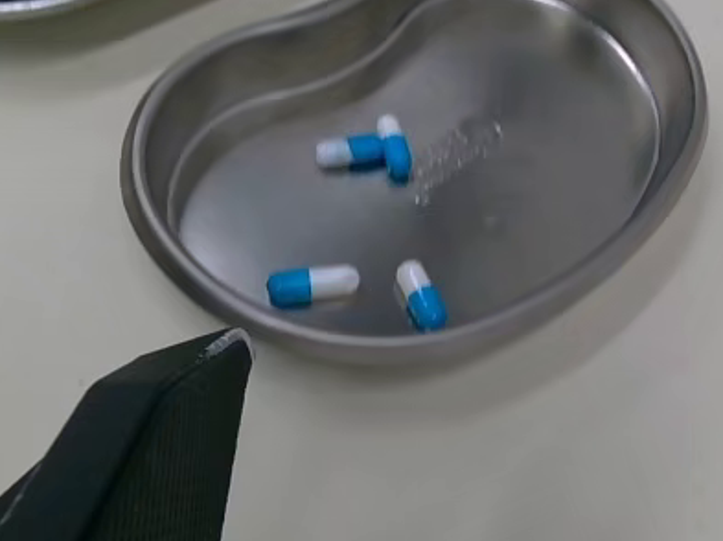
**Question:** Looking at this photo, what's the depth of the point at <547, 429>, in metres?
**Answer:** 0.171 metres

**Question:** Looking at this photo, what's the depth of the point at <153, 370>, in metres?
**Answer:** 0.081 metres

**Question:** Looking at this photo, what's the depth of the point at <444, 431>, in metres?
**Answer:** 0.170 metres

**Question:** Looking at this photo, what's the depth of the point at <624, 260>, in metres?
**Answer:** 0.182 metres

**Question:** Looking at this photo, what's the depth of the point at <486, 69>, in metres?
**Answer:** 0.233 metres

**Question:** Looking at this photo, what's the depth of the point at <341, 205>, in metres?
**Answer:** 0.206 metres

